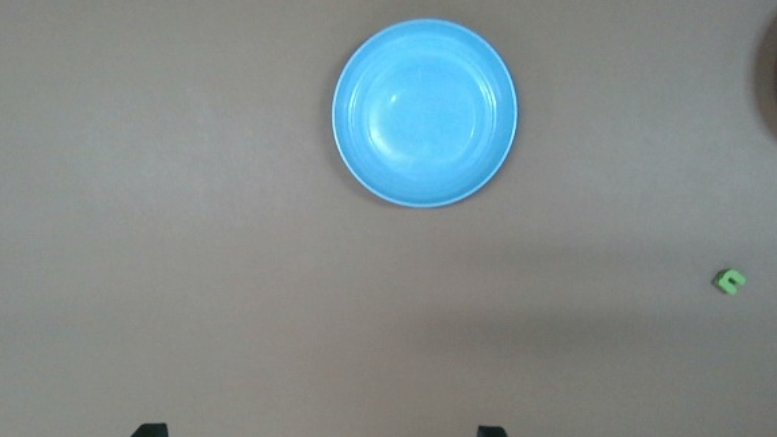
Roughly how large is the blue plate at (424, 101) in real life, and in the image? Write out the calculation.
Real size ≈ 19.9 cm
Edges: (358, 179), (490, 47)
Apparent size = √((490 - 358)² + (179 - 47)²) = 187 px
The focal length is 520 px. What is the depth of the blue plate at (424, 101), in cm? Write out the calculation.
Distance = focal length × real size / apparent size = 520 × 19.9 / 187 = 55.3 cm
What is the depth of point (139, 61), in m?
0.591
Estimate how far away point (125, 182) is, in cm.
60.7
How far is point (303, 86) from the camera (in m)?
0.589
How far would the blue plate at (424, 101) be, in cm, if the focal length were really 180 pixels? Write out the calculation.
Distance = focal length × real size / apparent size = 180 × 19.9 / 187 = 19.2 cm
